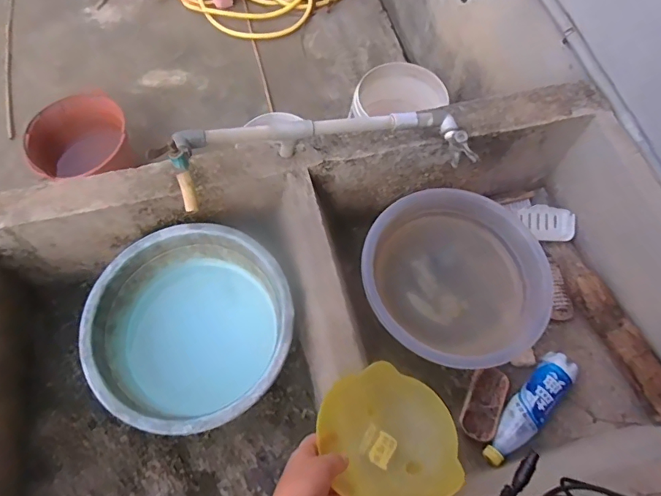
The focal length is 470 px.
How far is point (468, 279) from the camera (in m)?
0.88
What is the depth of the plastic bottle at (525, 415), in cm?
83.6
